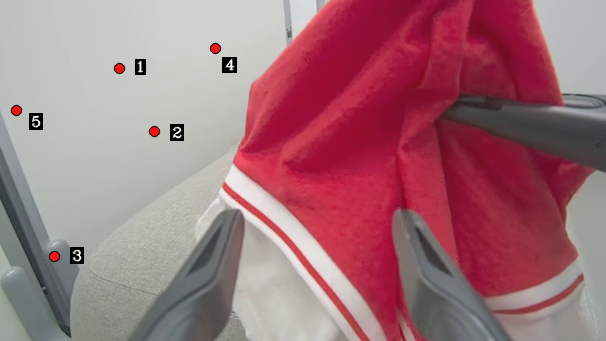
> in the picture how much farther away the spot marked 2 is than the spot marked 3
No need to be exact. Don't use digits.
Two hundred three millimetres.
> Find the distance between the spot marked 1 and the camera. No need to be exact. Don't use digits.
Seven hundred eighty millimetres.
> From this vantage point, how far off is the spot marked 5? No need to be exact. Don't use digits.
Six hundred ten millimetres.
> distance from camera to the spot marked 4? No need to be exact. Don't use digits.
One thousand sixty millimetres.
